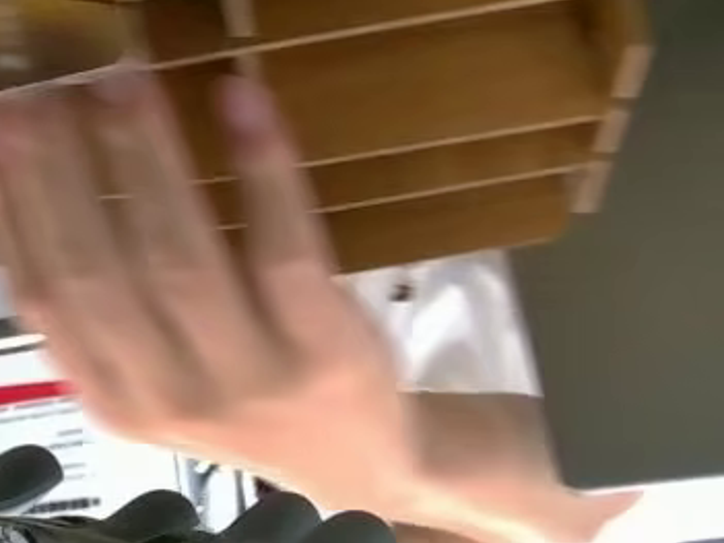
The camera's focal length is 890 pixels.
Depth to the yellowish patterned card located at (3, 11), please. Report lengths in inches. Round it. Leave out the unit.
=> 8
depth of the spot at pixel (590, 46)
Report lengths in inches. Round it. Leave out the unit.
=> 12
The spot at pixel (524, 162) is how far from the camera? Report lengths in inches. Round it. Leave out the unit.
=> 12
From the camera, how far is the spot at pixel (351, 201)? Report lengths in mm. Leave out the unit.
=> 312
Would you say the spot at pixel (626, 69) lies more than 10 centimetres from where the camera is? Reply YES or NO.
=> YES
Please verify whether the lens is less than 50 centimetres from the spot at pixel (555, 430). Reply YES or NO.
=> YES
